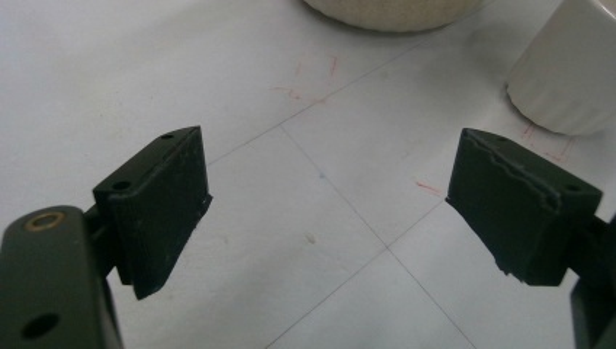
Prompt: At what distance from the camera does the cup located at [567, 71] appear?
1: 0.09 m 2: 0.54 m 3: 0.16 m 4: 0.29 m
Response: 3

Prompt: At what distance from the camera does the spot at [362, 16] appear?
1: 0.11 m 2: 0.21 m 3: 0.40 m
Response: 2

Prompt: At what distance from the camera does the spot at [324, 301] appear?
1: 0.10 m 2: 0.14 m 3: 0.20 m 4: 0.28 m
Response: 2

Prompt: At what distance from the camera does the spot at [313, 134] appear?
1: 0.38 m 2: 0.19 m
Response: 2

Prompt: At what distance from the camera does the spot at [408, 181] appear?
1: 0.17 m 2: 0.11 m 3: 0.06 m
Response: 1

